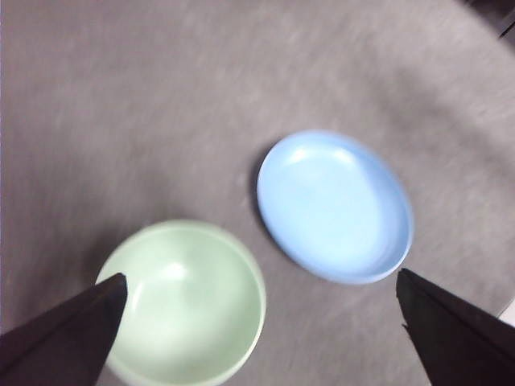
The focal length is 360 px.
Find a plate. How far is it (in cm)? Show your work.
Location: (334, 205)
Edges: (265, 157), (404, 259)
Apparent span = √((404 - 265)² + (259 - 157)²) = 172 px
True span ≈ 20.0 cm
Distance = focal length · true span / apparent span = 360 · 20.0 / 172 = 41.9 cm
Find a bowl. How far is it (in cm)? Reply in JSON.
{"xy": [183, 301], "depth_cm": 34.4}
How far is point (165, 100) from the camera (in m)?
0.46
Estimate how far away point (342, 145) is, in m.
0.49
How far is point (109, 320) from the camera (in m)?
0.11
